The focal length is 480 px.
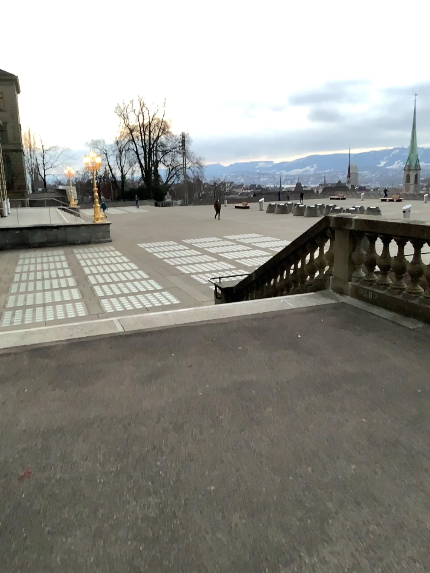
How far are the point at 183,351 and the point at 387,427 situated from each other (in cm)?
212

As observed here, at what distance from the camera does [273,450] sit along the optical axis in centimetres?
284

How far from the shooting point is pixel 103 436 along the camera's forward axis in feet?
10.1

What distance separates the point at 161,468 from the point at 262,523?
2.34 feet

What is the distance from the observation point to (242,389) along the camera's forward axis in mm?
3715

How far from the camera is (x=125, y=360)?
441 centimetres

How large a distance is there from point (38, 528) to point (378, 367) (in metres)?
2.90

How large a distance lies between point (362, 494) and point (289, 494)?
0.37 m

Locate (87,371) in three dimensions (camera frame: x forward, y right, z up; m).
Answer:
(4.15, -1.11, -0.80)

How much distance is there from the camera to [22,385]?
390 cm

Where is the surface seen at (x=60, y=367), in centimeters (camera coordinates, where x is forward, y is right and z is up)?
(427, -138, -78)

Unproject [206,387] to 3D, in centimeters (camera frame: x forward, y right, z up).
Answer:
(378, -6, -85)

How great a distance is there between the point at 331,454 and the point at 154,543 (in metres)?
1.17

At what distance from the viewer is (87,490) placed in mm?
2518

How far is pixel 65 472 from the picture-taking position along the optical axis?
2689 mm

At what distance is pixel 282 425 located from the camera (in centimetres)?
313

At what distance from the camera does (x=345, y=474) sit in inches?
102
